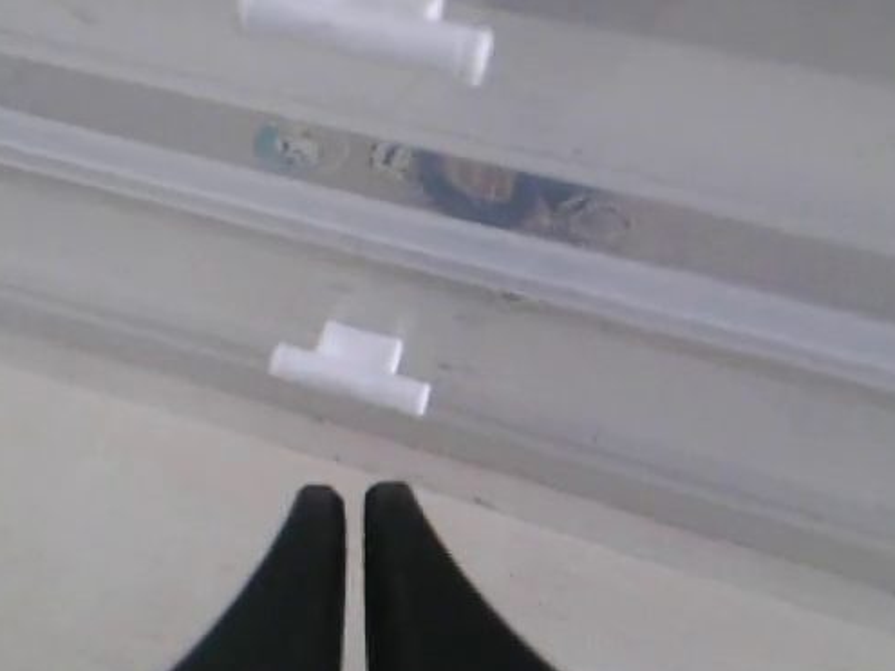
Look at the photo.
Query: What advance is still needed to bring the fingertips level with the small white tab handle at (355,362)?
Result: Roughly 4.6cm ahead of the tips.
